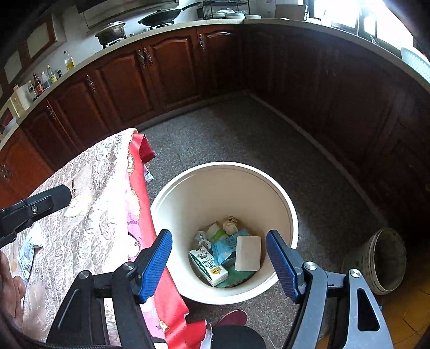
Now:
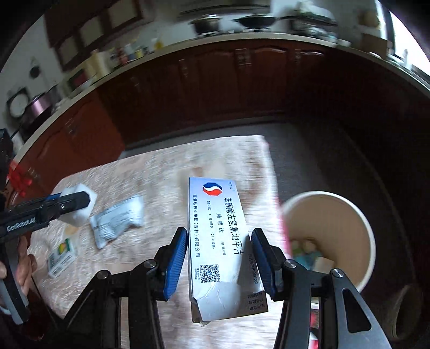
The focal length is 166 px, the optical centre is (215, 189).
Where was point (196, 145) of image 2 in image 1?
[78, 157]
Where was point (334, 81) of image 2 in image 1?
[246, 56]
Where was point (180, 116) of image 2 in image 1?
[96, 131]
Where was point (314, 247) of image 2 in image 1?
[233, 226]
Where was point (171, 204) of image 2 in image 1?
[57, 219]
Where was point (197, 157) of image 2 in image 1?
[76, 168]
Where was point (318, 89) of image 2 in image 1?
[230, 67]
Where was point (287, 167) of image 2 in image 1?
[206, 152]
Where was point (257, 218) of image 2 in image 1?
[103, 212]
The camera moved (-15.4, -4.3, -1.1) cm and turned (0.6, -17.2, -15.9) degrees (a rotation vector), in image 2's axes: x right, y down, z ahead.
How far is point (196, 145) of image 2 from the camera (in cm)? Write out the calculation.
In image 1: (78, 157)
Lens distortion: too large to triangulate
Depth ≈ 38.5 cm
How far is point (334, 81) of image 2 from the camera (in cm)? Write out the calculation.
In image 1: (246, 56)
Lens distortion: too large to triangulate
Depth ≈ 85.5 cm
